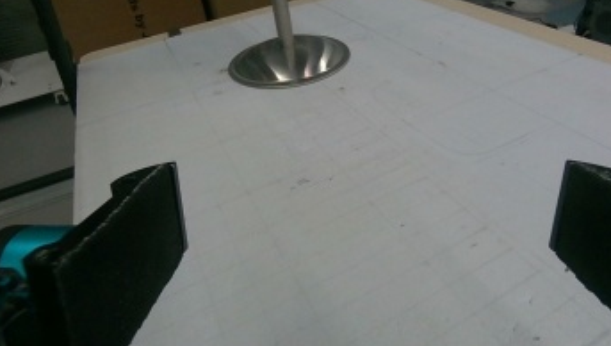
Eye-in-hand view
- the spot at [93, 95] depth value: 46 centimeters.
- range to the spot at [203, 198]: 29 centimeters.
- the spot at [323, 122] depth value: 35 centimeters.
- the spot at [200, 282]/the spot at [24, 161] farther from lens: The spot at [24, 161].
